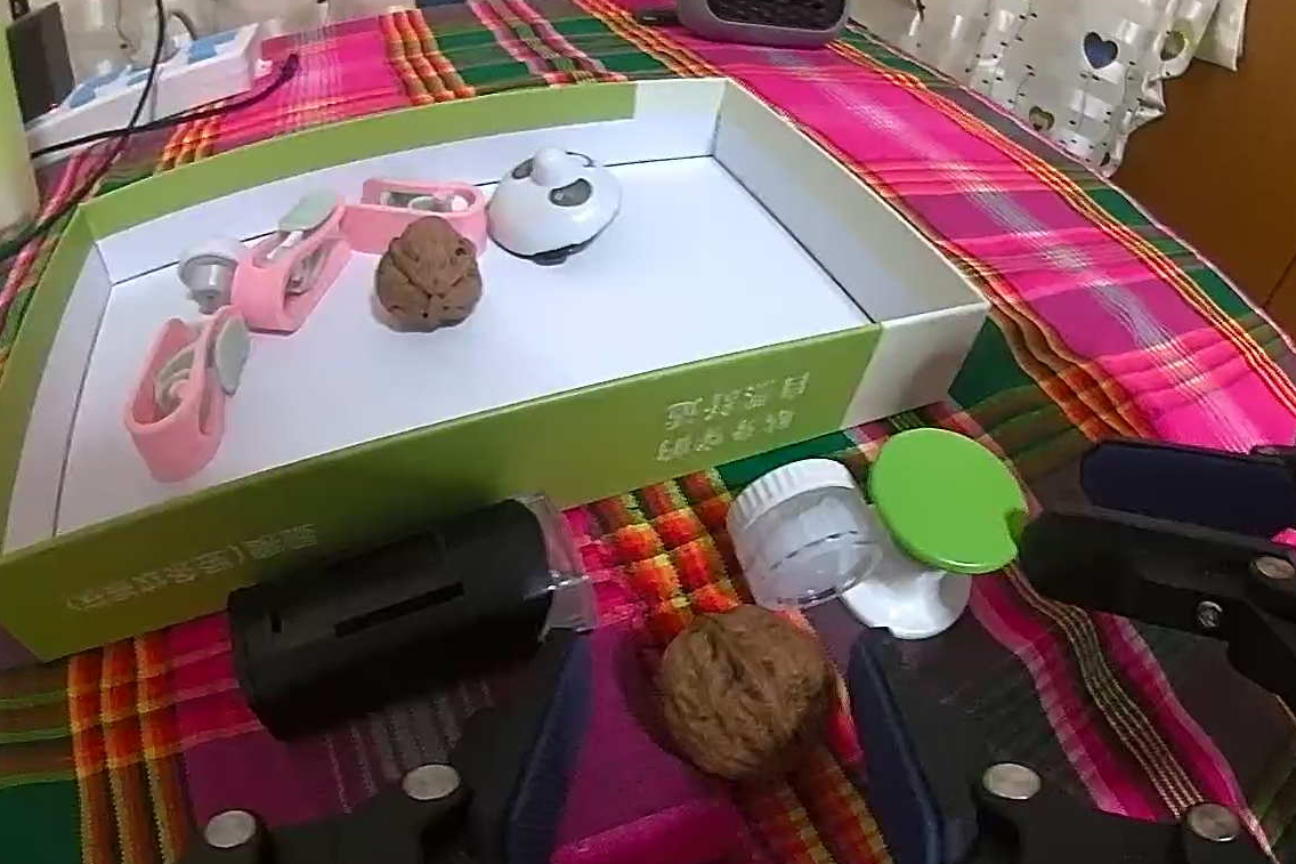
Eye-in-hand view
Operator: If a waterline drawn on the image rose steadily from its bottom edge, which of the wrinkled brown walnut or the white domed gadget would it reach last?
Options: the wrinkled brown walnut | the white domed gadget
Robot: the white domed gadget
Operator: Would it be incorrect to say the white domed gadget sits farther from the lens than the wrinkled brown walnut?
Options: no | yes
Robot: no
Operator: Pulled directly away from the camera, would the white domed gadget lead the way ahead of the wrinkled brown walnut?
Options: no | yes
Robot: yes
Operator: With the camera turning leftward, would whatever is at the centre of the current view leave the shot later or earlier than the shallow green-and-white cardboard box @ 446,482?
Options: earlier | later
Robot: earlier
